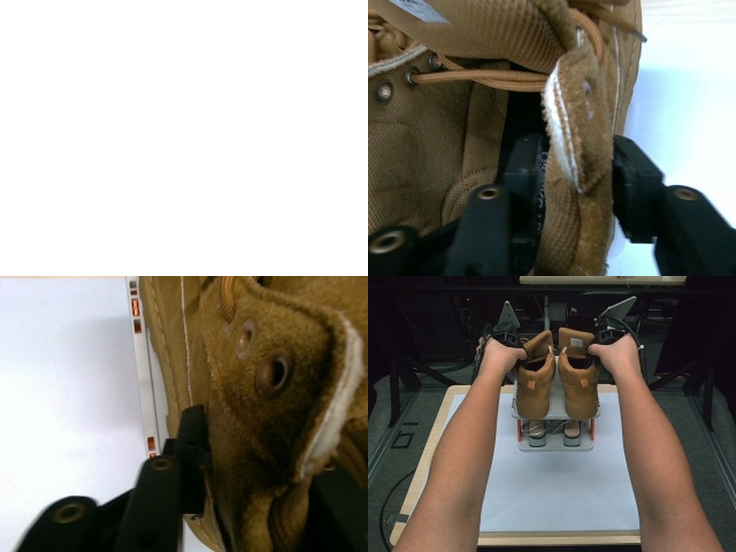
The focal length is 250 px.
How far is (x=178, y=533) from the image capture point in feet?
0.177

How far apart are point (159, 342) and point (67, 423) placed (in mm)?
228

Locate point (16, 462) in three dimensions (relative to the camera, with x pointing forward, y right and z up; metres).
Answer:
(0.330, -0.209, -0.062)

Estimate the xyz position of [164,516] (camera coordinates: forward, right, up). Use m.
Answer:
(0.057, -0.004, -0.023)

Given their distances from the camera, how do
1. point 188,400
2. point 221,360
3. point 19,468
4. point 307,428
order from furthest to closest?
point 19,468, point 188,400, point 221,360, point 307,428

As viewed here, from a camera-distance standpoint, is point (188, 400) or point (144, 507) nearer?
point (144, 507)

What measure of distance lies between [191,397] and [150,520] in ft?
0.251

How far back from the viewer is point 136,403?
34.8 cm

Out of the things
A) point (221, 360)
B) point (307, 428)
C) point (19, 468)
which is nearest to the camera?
point (307, 428)

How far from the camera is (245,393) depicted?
6.4cm

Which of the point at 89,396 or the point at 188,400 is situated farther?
the point at 89,396

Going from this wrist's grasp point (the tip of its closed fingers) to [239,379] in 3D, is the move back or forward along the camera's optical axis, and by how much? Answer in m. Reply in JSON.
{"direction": "back", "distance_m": 0.044}

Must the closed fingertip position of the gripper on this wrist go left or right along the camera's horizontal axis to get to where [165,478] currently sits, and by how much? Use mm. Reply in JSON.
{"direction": "left", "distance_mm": 25}

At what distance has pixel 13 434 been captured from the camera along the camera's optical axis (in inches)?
12.93

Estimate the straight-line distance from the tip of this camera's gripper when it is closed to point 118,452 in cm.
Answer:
26.2

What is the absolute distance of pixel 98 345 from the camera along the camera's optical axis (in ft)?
1.113

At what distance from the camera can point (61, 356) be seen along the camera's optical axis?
1.094 feet

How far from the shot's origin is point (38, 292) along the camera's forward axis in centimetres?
32.9

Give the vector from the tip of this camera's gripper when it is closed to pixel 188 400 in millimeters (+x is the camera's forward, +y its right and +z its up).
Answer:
(22, -18, 13)

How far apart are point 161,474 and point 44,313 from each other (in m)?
0.342

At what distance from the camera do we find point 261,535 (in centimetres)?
5.9

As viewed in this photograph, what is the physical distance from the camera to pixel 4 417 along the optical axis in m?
0.327

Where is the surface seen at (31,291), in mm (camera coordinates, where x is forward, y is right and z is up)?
(327, -191, 154)

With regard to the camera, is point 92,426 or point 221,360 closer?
point 221,360

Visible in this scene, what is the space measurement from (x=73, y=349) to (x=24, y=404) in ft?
0.304

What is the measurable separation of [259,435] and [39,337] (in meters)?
0.352
